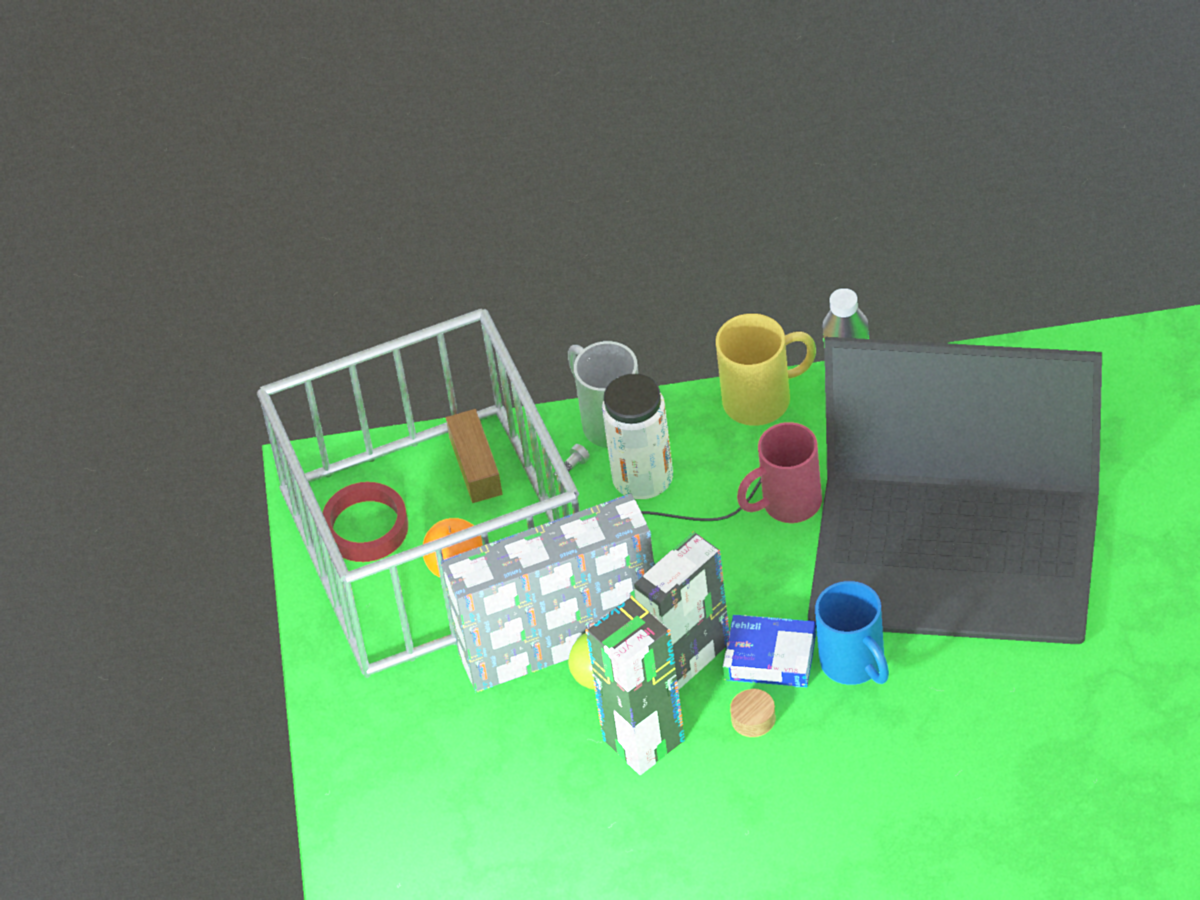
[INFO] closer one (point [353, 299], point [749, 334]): point [749, 334]
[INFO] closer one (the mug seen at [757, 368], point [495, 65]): mug seen at [757, 368]
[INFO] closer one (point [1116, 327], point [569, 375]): point [1116, 327]
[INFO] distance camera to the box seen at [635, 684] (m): 4.73
